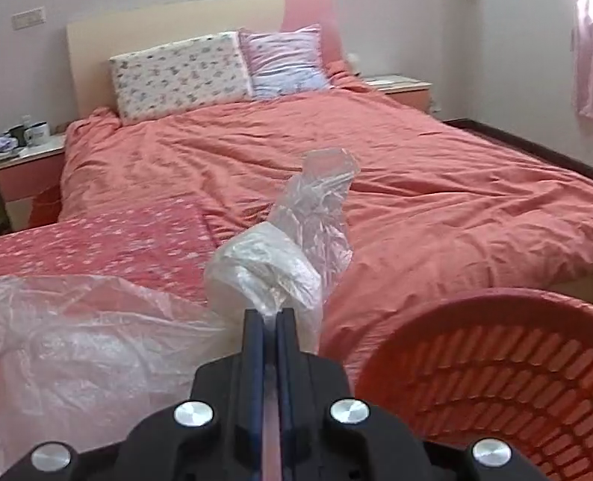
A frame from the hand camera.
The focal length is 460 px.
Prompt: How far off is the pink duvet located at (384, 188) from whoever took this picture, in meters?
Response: 1.22 m

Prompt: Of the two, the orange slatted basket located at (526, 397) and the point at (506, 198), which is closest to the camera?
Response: the orange slatted basket located at (526, 397)

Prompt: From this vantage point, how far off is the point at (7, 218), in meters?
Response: 2.10 m

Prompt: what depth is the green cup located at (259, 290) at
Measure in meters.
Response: green cup not visible

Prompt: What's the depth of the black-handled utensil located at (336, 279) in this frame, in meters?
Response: can't see any black-handled utensil

